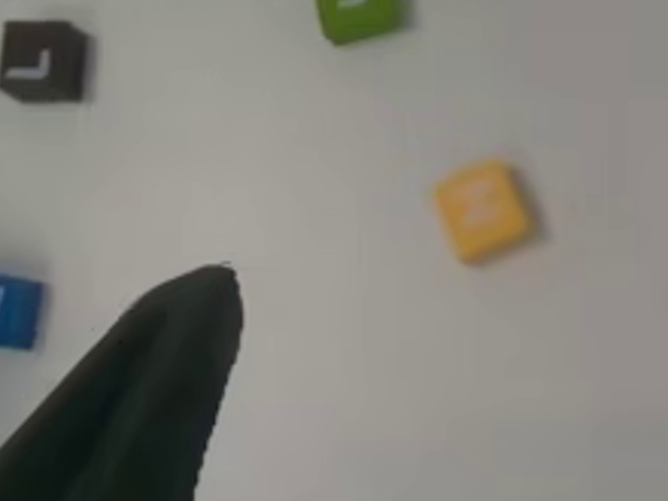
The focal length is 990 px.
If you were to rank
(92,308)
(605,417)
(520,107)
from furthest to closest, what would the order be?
(92,308), (520,107), (605,417)

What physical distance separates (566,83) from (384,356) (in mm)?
127

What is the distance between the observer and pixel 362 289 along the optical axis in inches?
15.48

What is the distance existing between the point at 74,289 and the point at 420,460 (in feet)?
0.535

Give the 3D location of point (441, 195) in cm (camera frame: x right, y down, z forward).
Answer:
(4.1, -2.0, 37.2)

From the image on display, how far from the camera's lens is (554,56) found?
38.3 cm

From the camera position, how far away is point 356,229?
0.398 meters

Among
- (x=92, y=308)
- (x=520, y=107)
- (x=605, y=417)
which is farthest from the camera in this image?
(x=92, y=308)

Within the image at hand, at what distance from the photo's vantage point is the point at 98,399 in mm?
105

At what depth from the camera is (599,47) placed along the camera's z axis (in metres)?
0.378

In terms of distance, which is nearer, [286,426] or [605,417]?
[605,417]

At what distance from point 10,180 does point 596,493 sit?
27.8cm

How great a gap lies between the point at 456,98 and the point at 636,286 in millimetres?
103

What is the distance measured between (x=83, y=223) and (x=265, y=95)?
0.093m

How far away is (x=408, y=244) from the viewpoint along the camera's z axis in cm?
39.0

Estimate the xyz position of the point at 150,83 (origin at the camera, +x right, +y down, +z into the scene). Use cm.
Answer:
(-7.3, -6.8, 43.9)

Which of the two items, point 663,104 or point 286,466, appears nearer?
point 663,104

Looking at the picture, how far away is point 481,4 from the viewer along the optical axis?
397 millimetres

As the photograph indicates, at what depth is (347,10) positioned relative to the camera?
0.397 metres

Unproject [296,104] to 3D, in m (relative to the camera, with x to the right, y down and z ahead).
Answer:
(-0.013, -0.058, 0.416)

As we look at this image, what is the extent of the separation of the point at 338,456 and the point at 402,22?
0.571 feet

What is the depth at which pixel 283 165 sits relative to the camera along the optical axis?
1.356 ft

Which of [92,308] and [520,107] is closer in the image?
[520,107]
